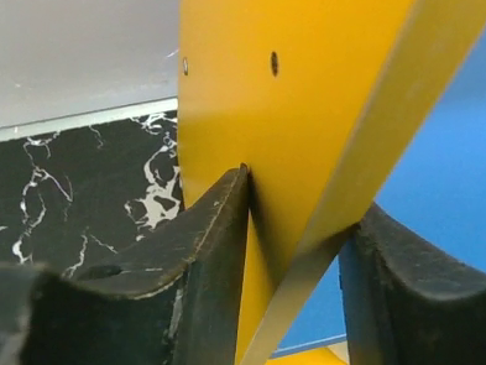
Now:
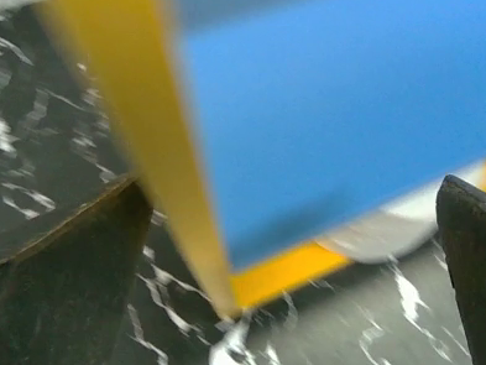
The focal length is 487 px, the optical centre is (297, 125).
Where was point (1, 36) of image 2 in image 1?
[39, 165]
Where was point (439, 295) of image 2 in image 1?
out of view
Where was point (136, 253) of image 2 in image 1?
on the gripper
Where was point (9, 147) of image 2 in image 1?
hidden
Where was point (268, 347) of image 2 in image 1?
out of view
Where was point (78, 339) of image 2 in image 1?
on the gripper
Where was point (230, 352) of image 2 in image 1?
out of view
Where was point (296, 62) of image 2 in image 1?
hidden
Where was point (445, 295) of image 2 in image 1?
out of view
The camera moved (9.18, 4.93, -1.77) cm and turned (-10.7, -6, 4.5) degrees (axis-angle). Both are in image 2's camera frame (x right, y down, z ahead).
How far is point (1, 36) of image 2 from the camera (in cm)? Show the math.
Same point in image 1: (39, 165)
Lens distortion: small
With the camera's turn undone = (39, 165) rotated by (10.7, 6, -4.5) degrees = (102, 91)
Shift in x = 102 - 1 = 101 px
Pixels from centre = 102 - 297 = -195 px
Depth = (focal length * move right - pixels from centre * move ahead) / shift = (487 * 9.18 - (-195) * (-1.77)) / 101 = (4470.66 - 345.15) / 101 = 4125.51 / 101 = 40.8 cm
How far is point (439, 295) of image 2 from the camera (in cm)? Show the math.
Same point in image 1: out of view, so can't triangulate
Depth by eye ~ 33.9 cm
